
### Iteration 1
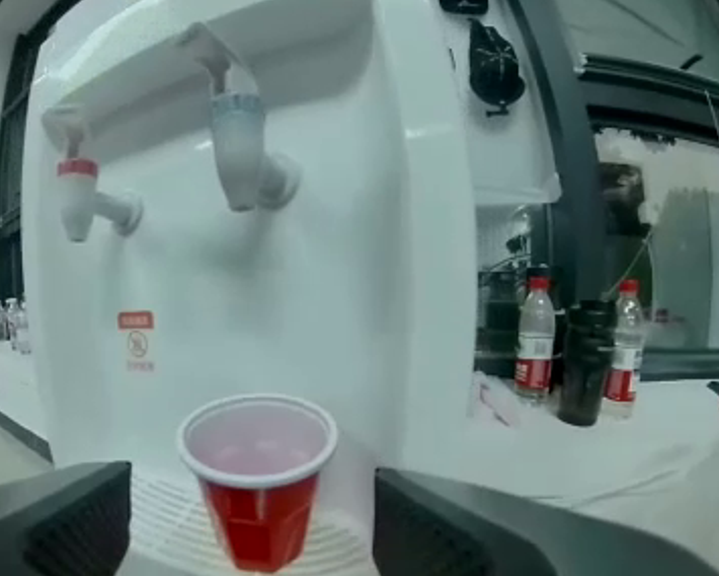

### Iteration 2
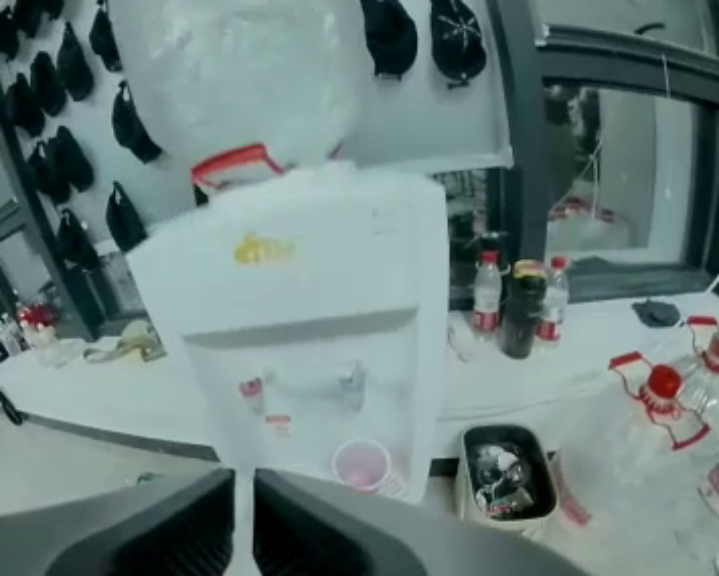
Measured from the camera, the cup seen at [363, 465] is 41 cm away.
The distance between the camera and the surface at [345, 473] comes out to 41 cm.
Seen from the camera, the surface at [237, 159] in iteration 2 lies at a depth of 26 cm.
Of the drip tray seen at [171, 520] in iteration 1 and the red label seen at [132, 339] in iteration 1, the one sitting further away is the red label.
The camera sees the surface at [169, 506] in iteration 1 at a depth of 14 cm.
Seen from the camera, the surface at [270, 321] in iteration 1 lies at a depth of 16 cm.
